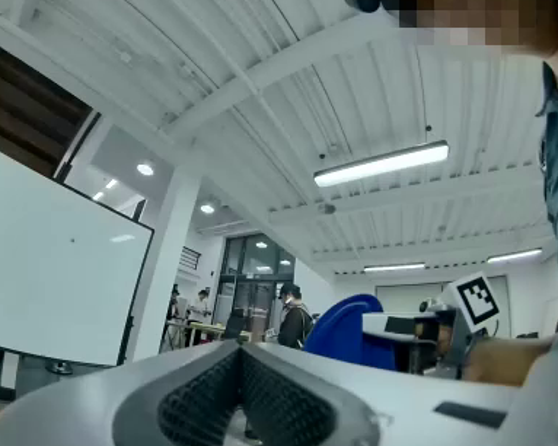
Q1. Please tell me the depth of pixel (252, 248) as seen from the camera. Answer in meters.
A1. Approximately 5.661 meters.

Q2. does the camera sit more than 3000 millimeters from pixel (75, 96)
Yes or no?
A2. No.

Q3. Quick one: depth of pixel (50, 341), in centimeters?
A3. Approximately 61.8 centimeters.

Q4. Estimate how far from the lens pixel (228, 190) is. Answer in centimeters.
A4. Approximately 250.2 centimeters.

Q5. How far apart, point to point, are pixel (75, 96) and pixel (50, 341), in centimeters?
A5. Approximately 200.1 centimeters.

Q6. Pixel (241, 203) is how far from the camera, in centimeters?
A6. Approximately 270.0 centimeters.

